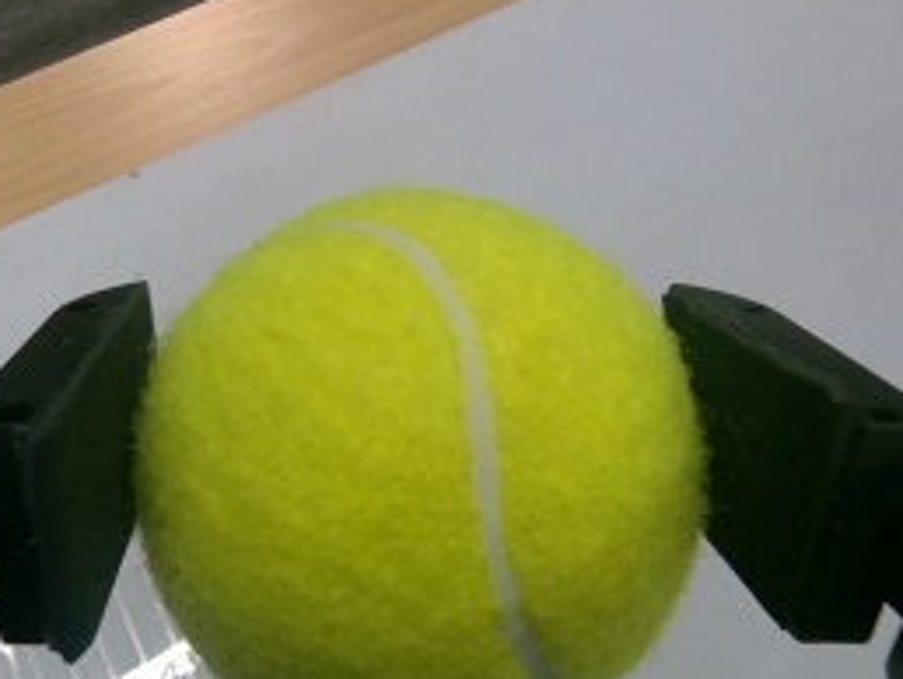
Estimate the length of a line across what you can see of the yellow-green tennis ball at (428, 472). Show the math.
Real size: about 6.8 cm
Edge pixels: (138, 472), (701, 472)
Size in the image = 701 - 138 = 563 px
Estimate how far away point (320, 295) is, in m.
0.086
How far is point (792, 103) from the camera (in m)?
0.317
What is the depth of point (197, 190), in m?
0.309
